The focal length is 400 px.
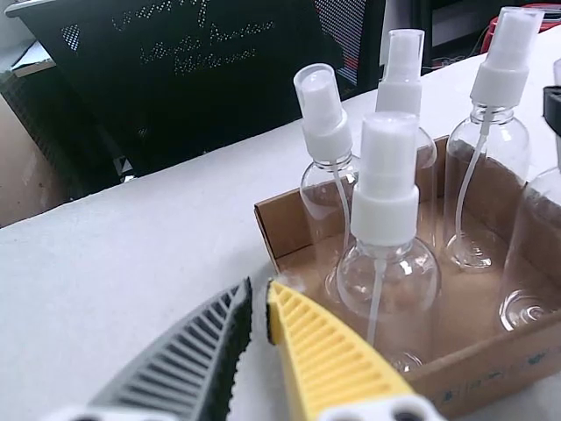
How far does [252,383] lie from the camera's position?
0.213 metres

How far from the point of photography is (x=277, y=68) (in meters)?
0.501

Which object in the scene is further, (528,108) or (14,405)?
(528,108)

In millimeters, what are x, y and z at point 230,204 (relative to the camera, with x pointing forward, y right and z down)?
(325, -37, -2)

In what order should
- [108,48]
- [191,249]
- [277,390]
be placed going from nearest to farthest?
[277,390] < [191,249] < [108,48]

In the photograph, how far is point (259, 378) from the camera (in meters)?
0.214

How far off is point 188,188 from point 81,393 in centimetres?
17.7

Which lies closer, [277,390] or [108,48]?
[277,390]

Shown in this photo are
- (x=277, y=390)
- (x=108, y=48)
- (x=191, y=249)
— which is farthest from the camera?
(x=108, y=48)

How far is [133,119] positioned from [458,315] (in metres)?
0.403

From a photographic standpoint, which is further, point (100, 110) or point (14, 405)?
point (100, 110)

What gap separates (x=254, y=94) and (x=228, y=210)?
0.786 feet

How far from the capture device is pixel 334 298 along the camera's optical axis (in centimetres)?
24.0

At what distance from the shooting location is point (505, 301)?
0.217 m

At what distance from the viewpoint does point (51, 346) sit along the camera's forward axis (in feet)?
0.848

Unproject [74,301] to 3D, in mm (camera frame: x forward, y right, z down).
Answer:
(282, -142, 67)

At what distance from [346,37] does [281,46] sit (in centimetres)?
9.3

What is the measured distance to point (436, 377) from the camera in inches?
5.86

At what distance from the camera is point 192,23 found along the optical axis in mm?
431

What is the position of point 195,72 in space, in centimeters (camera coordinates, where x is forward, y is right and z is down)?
(46.4, -9.4, -15.8)

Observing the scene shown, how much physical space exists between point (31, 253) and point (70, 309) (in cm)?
8.1

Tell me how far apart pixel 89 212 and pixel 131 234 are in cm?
5.8

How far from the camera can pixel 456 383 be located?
6.23 inches
